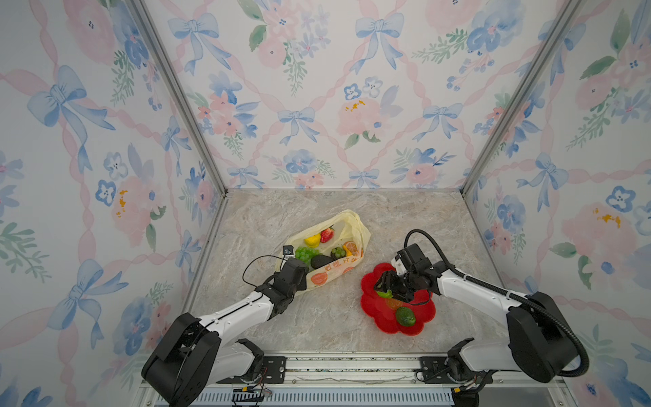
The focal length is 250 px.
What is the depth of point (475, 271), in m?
0.961
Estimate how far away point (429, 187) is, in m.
1.262
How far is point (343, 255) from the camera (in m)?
0.952
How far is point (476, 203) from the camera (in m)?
1.183
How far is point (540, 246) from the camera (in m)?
0.824
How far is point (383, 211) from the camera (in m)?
1.152
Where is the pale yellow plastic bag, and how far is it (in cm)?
(327, 250), 101.8 cm
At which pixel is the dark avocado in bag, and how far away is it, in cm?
(317, 261), 93.5 cm
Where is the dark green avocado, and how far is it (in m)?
(404, 314), 0.802 m
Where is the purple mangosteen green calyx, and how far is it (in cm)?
(337, 252), 94.9 cm
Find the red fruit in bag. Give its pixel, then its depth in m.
(326, 235), 1.020 m
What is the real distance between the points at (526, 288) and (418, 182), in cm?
60.2
